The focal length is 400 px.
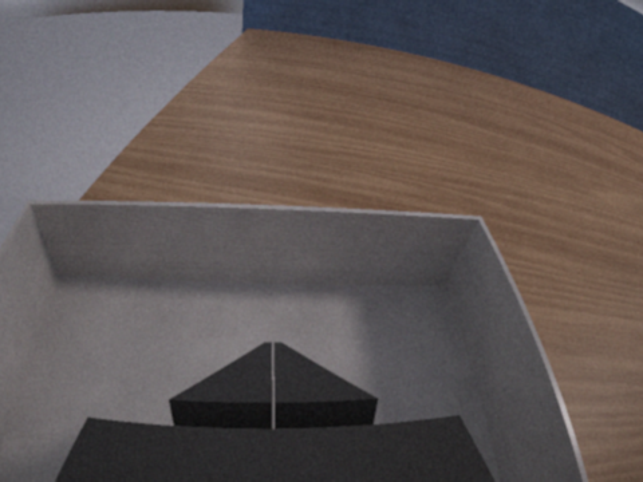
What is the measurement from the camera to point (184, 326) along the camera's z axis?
224mm

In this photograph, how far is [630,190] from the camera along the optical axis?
18.07 inches

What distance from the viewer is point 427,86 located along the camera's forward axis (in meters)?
0.571

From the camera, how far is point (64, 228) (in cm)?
20.6

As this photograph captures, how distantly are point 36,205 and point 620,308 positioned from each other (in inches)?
17.72

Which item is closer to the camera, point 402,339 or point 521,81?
point 402,339

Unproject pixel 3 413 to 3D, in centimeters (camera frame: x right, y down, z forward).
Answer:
(-16.4, 9.2, 15.1)

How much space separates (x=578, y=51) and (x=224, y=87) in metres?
0.668

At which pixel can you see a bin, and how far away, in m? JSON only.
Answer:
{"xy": [216, 296], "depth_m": 0.243}

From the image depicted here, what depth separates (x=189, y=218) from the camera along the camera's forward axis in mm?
212

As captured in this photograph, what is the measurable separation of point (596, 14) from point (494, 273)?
71.1 cm

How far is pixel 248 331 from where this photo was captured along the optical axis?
0.229 meters

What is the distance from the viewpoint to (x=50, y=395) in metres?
0.174

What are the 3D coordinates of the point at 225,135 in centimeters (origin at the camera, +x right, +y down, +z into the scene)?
(-9.4, -10.5, 38.6)

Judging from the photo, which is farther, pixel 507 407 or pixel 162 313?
pixel 162 313

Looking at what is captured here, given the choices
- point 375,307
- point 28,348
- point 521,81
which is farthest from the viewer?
point 521,81

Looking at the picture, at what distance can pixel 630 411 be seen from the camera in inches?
8.56

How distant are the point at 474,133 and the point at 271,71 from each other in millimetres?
286
